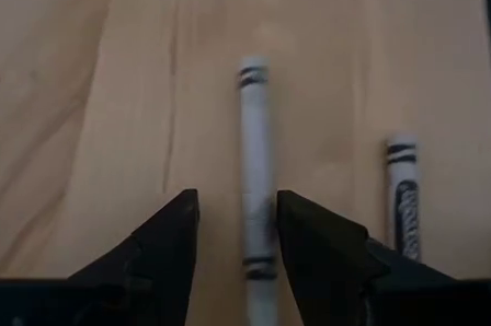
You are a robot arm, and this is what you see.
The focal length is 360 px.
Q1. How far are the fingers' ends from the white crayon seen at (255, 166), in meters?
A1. 0.015 meters

